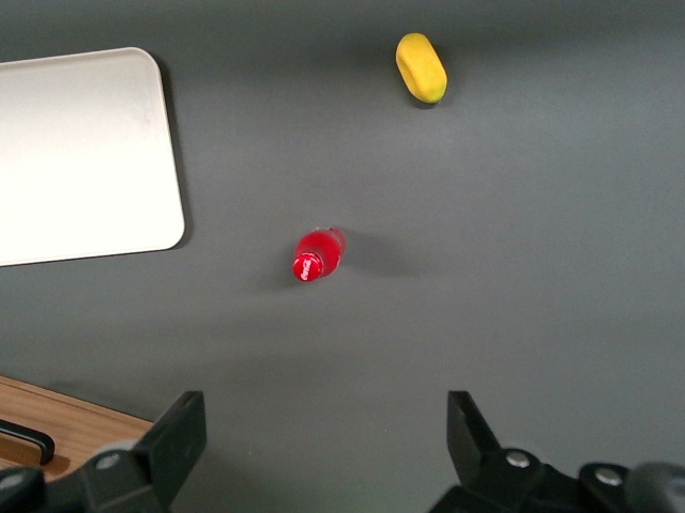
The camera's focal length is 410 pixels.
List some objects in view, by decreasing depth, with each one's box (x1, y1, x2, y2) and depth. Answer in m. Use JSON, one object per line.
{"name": "wooden drawer box", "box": [0, 376, 152, 481], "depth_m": 0.572}
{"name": "white tray", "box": [0, 48, 184, 265], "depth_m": 0.570}
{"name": "yellow mango", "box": [396, 33, 447, 104], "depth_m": 0.487}
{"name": "red bottle", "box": [292, 228, 346, 282], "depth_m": 0.465}

